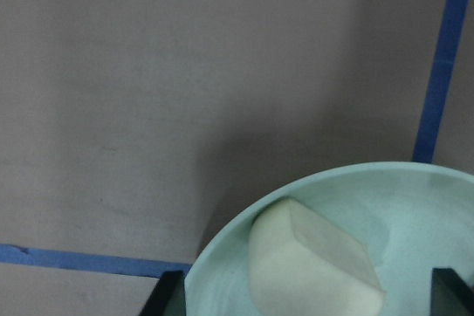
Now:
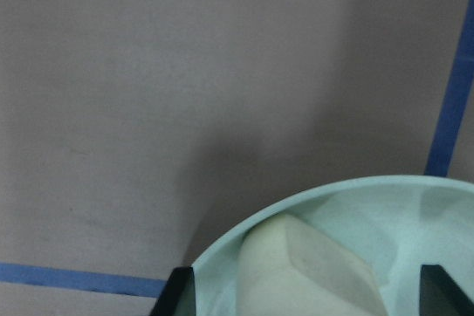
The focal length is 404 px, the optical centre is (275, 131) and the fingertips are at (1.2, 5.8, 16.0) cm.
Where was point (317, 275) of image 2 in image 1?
[318, 249]
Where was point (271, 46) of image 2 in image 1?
[277, 53]
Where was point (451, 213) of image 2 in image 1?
[436, 198]
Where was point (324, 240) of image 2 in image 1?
[323, 222]
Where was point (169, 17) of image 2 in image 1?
[187, 30]
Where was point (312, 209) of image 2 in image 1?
[313, 196]
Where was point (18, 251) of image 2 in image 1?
[55, 239]
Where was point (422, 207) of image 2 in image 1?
[410, 193]
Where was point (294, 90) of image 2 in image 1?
[296, 91]
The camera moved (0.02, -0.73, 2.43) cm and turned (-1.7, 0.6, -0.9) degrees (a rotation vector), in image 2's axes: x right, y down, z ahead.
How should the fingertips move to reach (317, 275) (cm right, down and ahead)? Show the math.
In image 1: (318, 249)
Lens distortion: small
With the camera's turn undone = (318, 249) rotated by (1.7, -0.6, 0.9) degrees = (312, 237)
Parallax in y = 237 − 275 = -38 px
Pixels from centre = 237 − 131 = 106 px
Depth = (focal length × move down − pixels from centre × move ahead) / parallax = (404 × (-0.73) − 106 × 2.43) / (-38) = (-294.92 − 257.58) / (-38) = -552.5 / (-38) = 14.5 cm
Right of the camera = (x − centre x) × depth / focal length = (317 − 275) × 14.5 / 404 = 1.5 cm
Down from the camera = (y − centre y) × depth / focal length = (275 − 131) × 14.5 / 404 = 5.2 cm
Offset = (right, down, depth) − fingertips = (1.5, 5.2, 14.5) − (1.2, 5.8, 16.0) = (0.3, -0.6, -1.5) cm
Between the fingers? yes
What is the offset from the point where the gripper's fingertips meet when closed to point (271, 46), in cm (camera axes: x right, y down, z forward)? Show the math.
In image 1: (277, 53)
Lens distortion: small
With the camera's turn undone = (277, 53) rotated by (1.7, -0.6, 0.9) degrees = (274, 41)
Parallax in y = 41 − 46 = -5 px, too small to triangulate
Estimated depth ≈ 15.6 cm
Right of the camera = (x − centre x) × depth / focal length = (271 − 275) × 15.6 / 404 = -0.2 cm
Down from the camera = (y − centre y) × depth / focal length = (46 − 131) × 15.6 / 404 = -3.3 cm
Offset = (right, down, depth) − fingertips = (-0.2, -3.3, 15.6) − (1.2, 5.8, 16.0) = (-1.4, -9.1, -0.4) cm
Between the fingers? no
